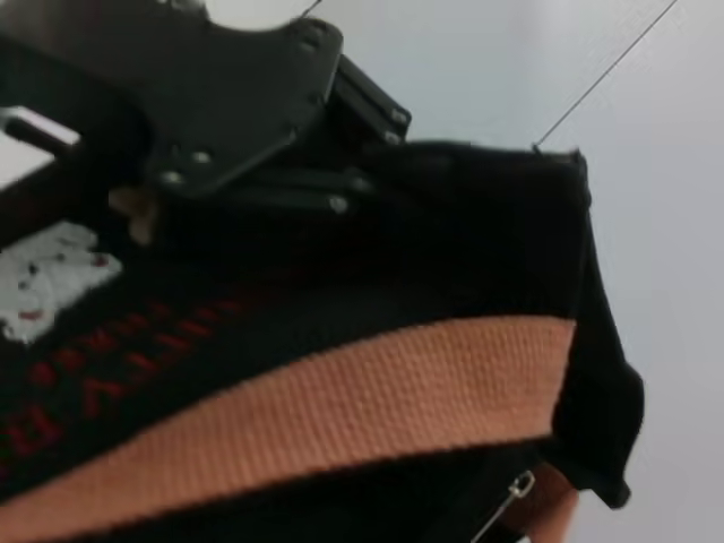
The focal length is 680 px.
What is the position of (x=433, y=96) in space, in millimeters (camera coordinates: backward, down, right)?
(-747, -192, 70)

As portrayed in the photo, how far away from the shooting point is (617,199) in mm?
632

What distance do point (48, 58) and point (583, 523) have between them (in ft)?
1.524

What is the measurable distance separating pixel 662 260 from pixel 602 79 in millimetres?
221

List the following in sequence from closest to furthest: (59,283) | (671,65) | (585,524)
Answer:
(59,283) < (585,524) < (671,65)

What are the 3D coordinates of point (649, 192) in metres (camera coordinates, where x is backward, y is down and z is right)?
(-0.629, -0.073, 0.255)

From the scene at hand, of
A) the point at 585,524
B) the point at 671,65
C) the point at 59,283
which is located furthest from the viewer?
the point at 671,65

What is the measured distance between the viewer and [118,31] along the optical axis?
0.581ft

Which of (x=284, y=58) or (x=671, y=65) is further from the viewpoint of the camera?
(x=671, y=65)

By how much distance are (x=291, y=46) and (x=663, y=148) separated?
21.87 inches

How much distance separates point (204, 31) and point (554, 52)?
0.634 m

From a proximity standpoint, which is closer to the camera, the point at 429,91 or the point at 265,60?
the point at 265,60

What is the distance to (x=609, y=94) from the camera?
27.42 inches

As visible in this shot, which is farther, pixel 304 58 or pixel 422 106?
pixel 422 106

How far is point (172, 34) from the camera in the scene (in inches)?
7.06

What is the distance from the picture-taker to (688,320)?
22.10 inches

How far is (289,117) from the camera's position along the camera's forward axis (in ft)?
0.557

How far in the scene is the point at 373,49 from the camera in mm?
804

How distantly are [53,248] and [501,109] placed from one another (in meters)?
0.610

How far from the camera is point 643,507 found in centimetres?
49.8

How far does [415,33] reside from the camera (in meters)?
0.802

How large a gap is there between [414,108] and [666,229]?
0.290 meters

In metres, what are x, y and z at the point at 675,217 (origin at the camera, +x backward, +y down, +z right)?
(-0.611, -0.049, 0.270)
